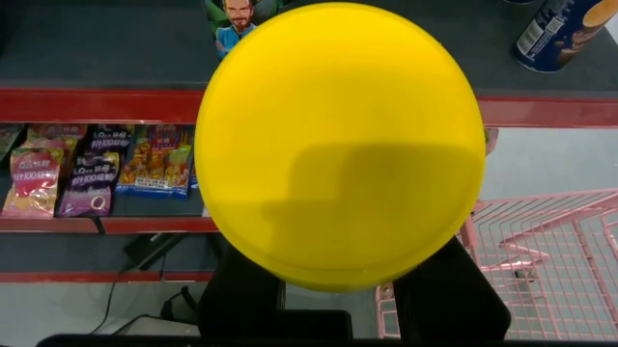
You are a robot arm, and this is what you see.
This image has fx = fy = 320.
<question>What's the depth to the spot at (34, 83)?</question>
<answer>13.9 in</answer>
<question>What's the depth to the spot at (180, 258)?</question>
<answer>42.6 in</answer>
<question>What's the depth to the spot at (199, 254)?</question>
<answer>42.8 in</answer>
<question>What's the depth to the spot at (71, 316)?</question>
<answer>42.0 in</answer>
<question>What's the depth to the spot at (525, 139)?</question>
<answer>59.0 in</answer>
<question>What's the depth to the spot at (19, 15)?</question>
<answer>16.0 in</answer>
